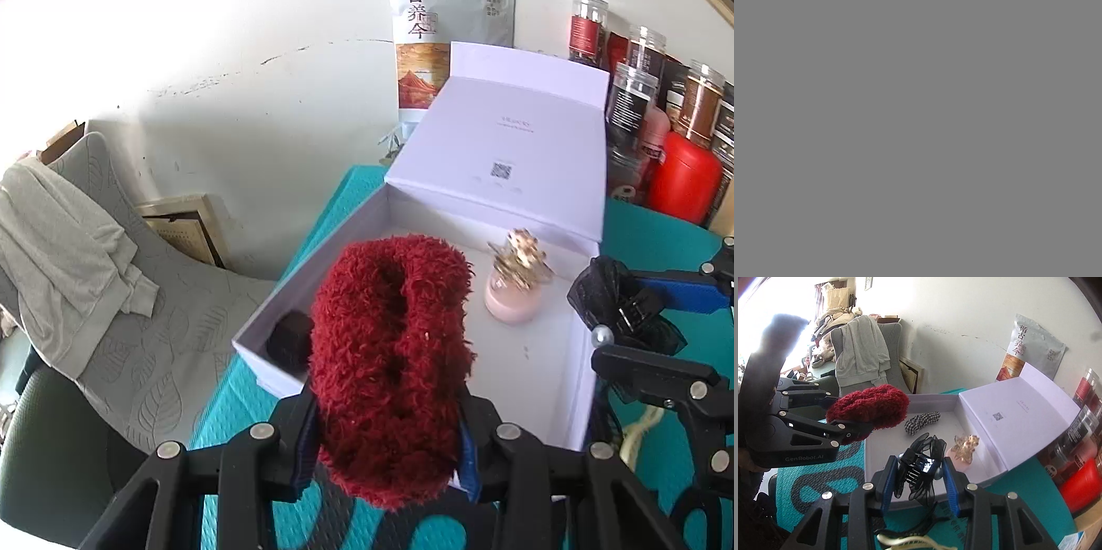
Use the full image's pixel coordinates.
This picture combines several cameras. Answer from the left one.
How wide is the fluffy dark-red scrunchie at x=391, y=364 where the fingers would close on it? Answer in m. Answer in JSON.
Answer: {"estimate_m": 0.053}
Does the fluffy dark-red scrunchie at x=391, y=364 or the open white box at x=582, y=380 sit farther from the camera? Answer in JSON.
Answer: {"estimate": "open white box"}
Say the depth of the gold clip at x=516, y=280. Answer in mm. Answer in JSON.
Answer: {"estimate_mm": 244}
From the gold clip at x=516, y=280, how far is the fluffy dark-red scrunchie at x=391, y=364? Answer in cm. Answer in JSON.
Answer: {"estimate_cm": 18.3}
